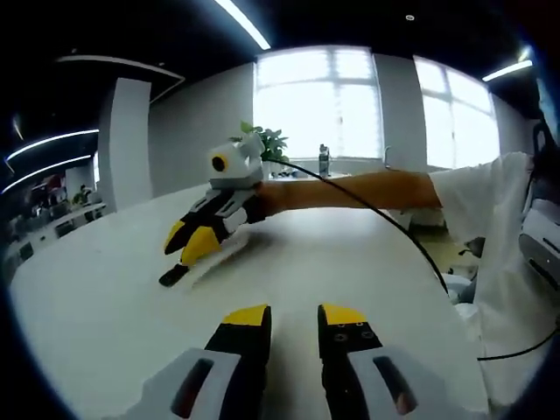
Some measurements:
How big is the depth gap between the surface at [433, 227] and the surface at [339, 195]? Report lengths in cm. Roughly is fine. -> 171 cm
How big is the depth gap between the surface at [342, 220] and the surface at [401, 175]? Report lengths in cm. Roughly is fine. -> 10 cm
How big is the depth gap between the surface at [178, 159] and the bottle @ [324, 160]? Report lengths in cm. Roughly is fine. -> 150 cm
How big is the depth gap between the surface at [234, 247] and the surface at [349, 317]? Report lengths in cm. Roughly is fine. -> 19 cm
Compute the norm of the vector from the surface at [339, 195] to the bottle @ [324, 160]. Report lengths in cm. Roughly is fine. -> 107 cm
Checking: how far is the surface at [433, 227] from the surface at [342, 220]? Report lengths in cm. Roughly is fine. -> 252 cm
